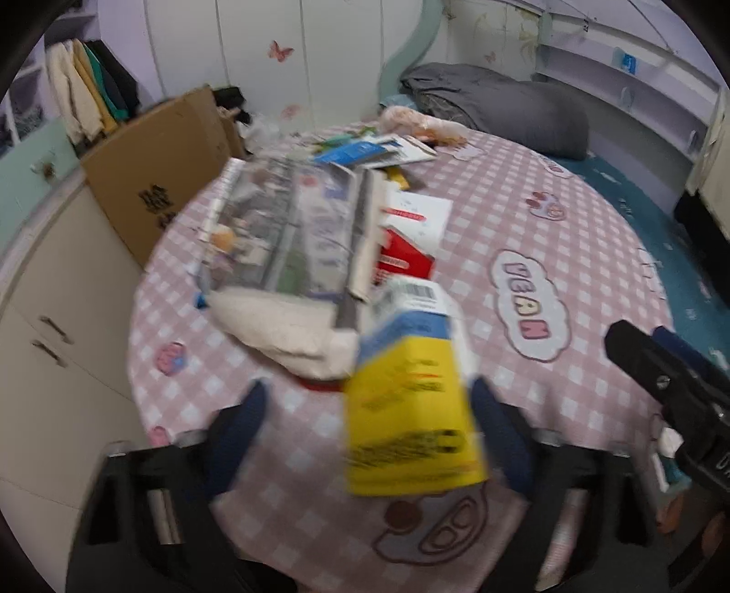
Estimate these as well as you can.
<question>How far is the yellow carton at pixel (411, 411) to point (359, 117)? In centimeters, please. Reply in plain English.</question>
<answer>Measured in 3D, the distance from the yellow carton at pixel (411, 411) to point (359, 117) is 161.3 centimeters.</answer>
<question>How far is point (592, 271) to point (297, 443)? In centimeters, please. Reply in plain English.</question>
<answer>Measured in 3D, the distance from point (592, 271) to point (297, 443) is 26.0 centimeters.</answer>
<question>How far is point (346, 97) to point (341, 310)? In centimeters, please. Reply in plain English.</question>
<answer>Measured in 3D, the distance from point (346, 97) to point (341, 310) is 152.5 centimeters.</answer>
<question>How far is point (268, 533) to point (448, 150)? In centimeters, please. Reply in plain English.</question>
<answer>Measured in 3D, the distance from point (268, 533) to point (448, 150) is 42.1 centimeters.</answer>
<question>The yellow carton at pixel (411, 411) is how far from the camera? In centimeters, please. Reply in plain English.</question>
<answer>The depth of the yellow carton at pixel (411, 411) is 9.8 centimeters.</answer>
